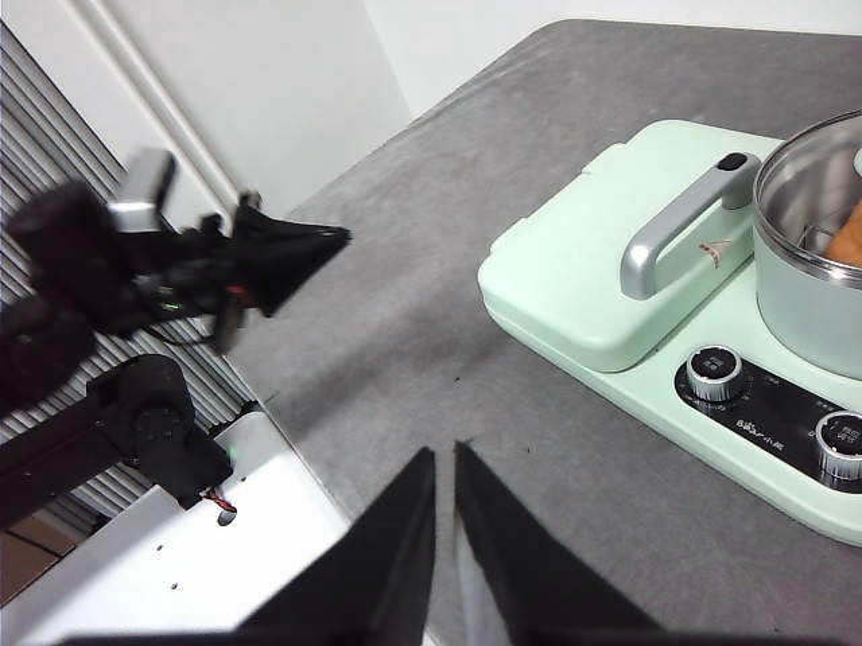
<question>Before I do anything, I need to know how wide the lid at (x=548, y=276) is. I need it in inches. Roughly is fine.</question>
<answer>roughly 10 in</answer>
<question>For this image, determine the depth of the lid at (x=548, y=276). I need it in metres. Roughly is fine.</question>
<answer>roughly 0.49 m</answer>
